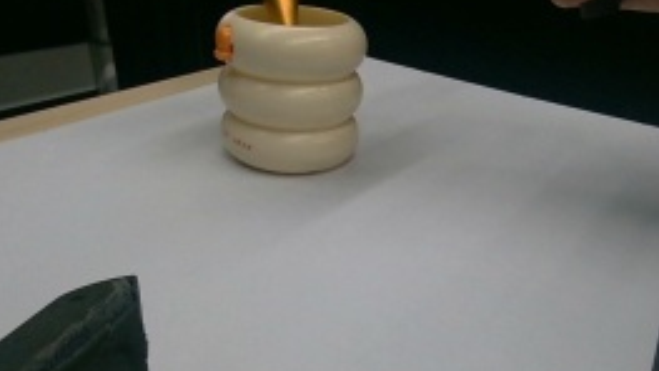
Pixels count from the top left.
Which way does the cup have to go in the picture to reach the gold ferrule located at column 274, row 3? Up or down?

Up.

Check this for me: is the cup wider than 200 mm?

No.

